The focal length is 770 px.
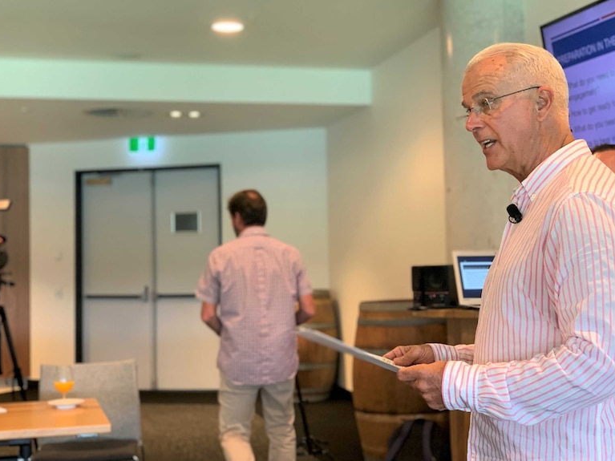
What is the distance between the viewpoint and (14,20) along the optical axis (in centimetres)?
454

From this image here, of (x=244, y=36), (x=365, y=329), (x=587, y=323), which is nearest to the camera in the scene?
(x=587, y=323)

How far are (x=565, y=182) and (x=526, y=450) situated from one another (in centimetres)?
44

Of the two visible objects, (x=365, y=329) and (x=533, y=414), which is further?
(x=365, y=329)

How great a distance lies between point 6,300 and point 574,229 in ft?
24.2

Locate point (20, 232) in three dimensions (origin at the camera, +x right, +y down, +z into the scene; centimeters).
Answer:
(-288, 2, 774)

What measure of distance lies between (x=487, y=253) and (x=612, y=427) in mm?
1949

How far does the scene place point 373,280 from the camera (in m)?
6.05

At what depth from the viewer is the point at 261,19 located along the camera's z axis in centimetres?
461

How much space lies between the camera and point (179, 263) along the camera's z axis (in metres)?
7.54

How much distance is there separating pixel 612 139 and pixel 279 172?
477 centimetres

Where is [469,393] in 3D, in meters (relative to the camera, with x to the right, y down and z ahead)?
(0.25, 0.25, 1.20)

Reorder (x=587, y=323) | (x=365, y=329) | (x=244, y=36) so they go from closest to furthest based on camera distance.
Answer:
(x=587, y=323)
(x=365, y=329)
(x=244, y=36)

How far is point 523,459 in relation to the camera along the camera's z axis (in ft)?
4.15

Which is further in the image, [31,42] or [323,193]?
[323,193]

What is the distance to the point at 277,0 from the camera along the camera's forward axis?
14.0 ft

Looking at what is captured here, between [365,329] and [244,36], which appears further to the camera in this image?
[244,36]

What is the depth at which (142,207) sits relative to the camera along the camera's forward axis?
25.1ft

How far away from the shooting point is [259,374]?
3.67m

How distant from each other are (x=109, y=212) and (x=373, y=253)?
304 centimetres

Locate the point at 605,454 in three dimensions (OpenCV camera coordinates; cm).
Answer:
(47, 35, 121)

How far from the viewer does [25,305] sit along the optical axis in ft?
25.3

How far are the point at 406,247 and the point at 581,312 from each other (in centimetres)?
435
